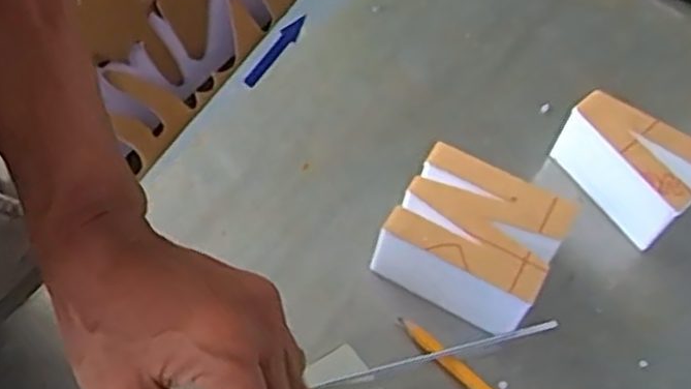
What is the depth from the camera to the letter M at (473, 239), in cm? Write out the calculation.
Edges: (392, 208), (544, 283)
Physical size parallel to the image plane ≈ 9.2 cm
Apparent size = √((544 - 392)² + (283 - 208)²) = 169 px
Focal length ≈ 800 px
Depth = focal length × physical size / apparent size = 800 × 9.2 / 169 = 43.6 cm
